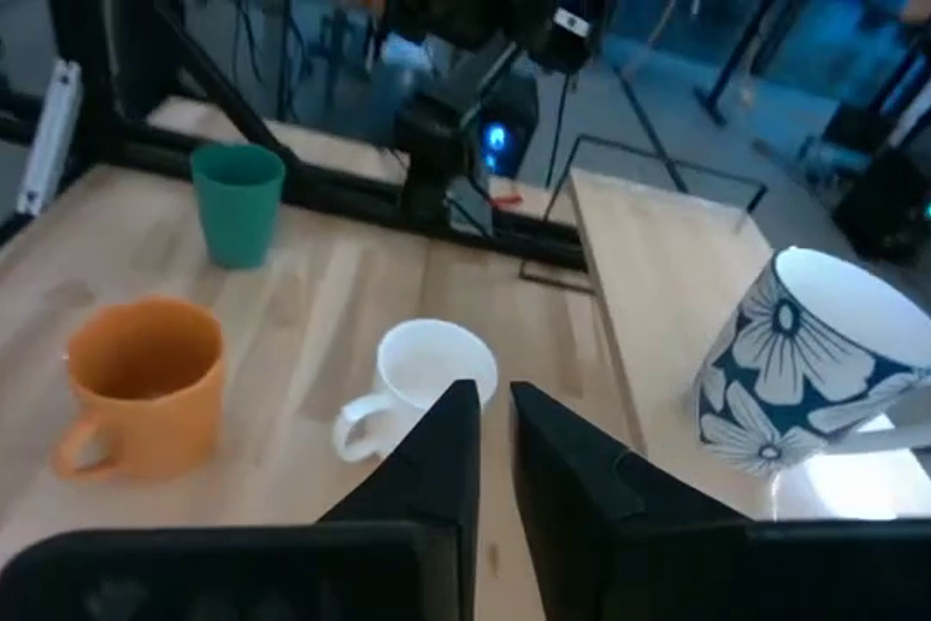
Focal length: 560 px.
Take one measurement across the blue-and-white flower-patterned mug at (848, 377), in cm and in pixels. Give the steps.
Actual span ≈ 11.1 cm
Edges: (793, 464), (902, 294)
Span in the image = √((902 − 793)² + (464 − 294)²) = 202 px
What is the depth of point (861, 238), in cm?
309.8
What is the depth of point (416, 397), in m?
0.465
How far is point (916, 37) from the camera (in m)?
3.237
